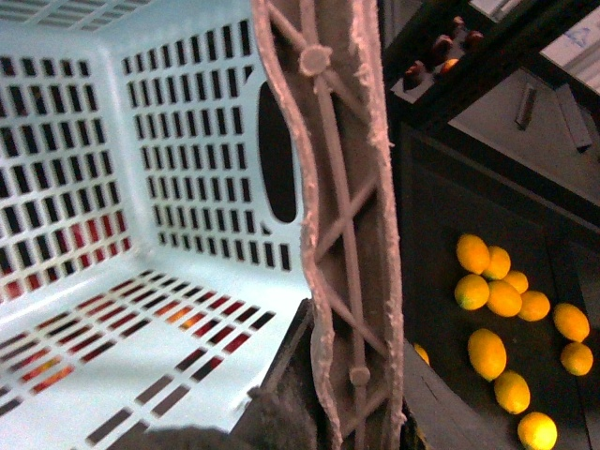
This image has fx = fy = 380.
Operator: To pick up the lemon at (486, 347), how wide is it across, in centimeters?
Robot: 7.4 centimeters
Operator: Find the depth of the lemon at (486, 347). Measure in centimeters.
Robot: 68.8 centimeters
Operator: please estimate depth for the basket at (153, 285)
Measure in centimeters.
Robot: 31.7 centimeters
